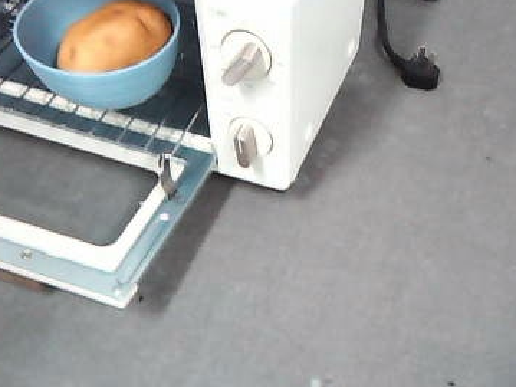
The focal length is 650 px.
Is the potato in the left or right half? left
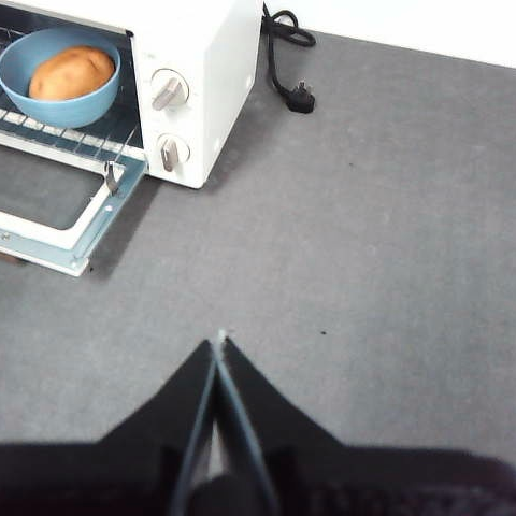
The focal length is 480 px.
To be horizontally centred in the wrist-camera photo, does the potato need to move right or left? right
